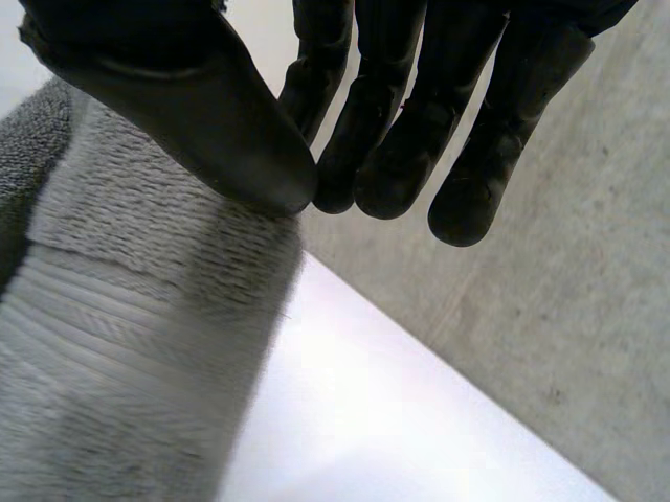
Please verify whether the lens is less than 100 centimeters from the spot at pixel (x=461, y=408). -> Yes.
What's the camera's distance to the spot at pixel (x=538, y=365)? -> Roughly 65.2 centimeters.
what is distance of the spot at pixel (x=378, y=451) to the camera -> Roughly 48.1 centimeters.
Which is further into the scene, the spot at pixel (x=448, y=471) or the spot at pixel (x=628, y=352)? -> The spot at pixel (x=628, y=352).
